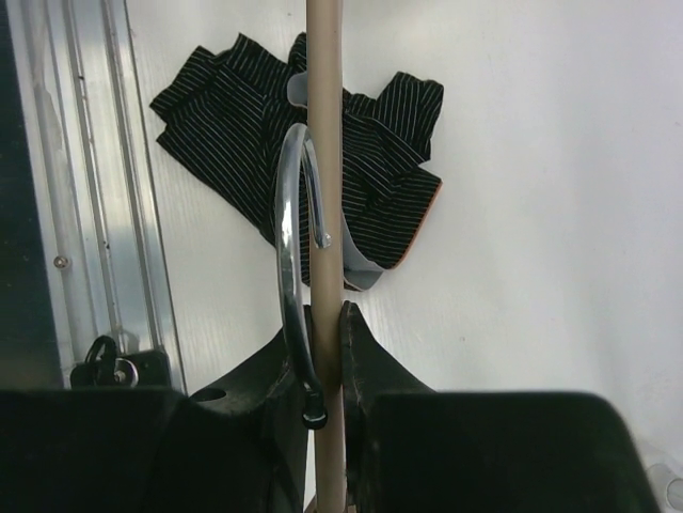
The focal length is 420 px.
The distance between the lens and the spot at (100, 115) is 34.3 centimetres.
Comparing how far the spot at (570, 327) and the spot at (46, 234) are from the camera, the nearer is the spot at (46, 234).
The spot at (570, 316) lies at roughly 38.9 centimetres from the camera.
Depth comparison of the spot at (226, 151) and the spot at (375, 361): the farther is the spot at (226, 151).
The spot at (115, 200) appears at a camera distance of 34.1 centimetres.
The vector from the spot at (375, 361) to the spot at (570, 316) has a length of 36.1 centimetres.
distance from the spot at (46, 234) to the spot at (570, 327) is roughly 45.8 centimetres
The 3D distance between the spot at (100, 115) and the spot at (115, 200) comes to 7.1 centimetres.
